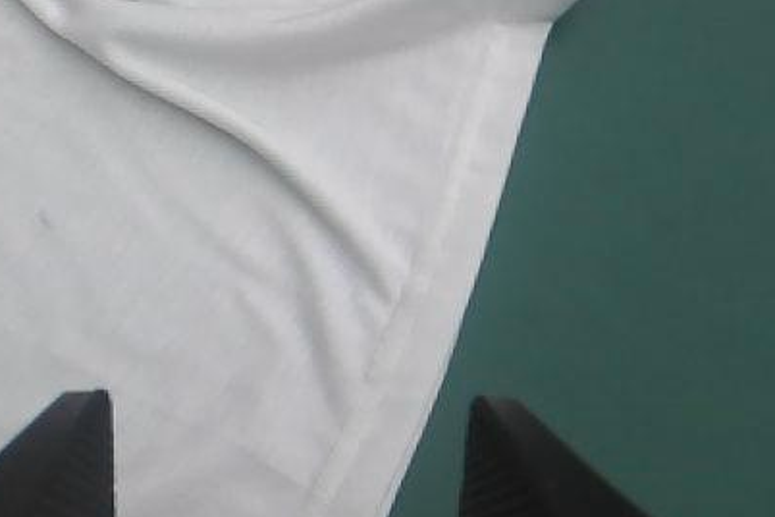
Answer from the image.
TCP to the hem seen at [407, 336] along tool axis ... 181 millimetres
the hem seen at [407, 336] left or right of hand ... Right
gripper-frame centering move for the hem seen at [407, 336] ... Right: 41 millimetres; down: 79 millimetres
